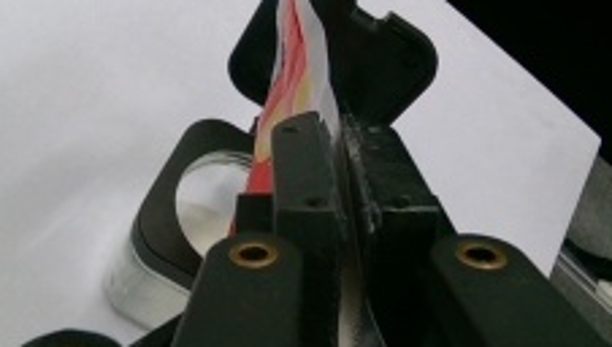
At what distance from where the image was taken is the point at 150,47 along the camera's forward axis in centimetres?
36.4

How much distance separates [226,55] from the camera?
390 mm

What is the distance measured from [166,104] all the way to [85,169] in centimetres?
6.7

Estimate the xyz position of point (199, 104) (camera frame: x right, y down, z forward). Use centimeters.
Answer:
(-6.7, -4.3, 36.3)

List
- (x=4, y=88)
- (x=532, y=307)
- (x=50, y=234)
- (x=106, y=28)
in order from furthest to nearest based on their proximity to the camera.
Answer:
(x=106, y=28) → (x=4, y=88) → (x=50, y=234) → (x=532, y=307)

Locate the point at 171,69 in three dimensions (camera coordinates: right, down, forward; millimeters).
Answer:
(-85, -66, 365)

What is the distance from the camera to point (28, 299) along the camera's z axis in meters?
0.269

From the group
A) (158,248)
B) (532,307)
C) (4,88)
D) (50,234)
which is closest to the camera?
(532,307)

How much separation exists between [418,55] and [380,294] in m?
0.154

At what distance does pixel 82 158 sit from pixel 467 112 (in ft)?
0.971

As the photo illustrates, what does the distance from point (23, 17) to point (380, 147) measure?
30.6 centimetres

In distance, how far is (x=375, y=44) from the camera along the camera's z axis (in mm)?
223

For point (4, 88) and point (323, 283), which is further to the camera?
point (4, 88)

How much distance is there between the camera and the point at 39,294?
0.272 m

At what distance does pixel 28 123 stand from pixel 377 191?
27.4 cm

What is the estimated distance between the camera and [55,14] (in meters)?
0.344

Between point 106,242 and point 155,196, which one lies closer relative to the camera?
point 155,196

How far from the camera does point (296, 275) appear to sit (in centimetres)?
7.2

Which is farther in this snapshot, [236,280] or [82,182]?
[82,182]

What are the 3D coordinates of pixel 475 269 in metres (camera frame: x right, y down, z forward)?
(0.021, 0.012, 0.074)

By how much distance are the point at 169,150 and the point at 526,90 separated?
329mm

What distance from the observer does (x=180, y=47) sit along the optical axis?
375mm

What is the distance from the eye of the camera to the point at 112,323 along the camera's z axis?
28.2cm
